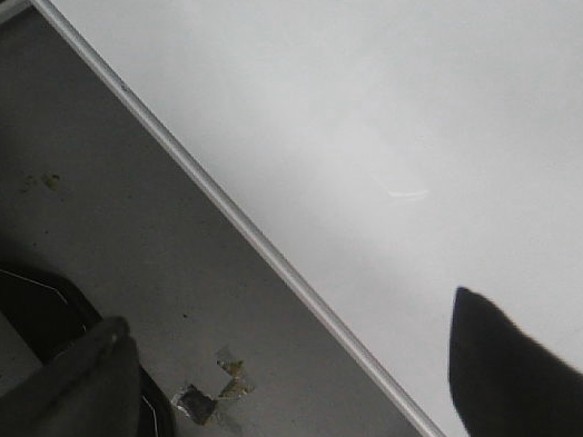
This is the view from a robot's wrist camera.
lens-to-spot at pixel (x=293, y=285) distance: 43.5 cm.
the spot at pixel (x=259, y=186) distance to camera: 41.9 cm.
the spot at pixel (x=136, y=380) distance to camera: 11.4 cm.
relative depth the spot at pixel (x=293, y=355) wrt the spot at pixel (x=245, y=129): 60.4 cm.
the spot at pixel (x=513, y=211) depth value: 30.9 cm.
true distance the spot at pixel (x=293, y=285) to the spot at pixel (x=259, y=186): 8.4 cm.
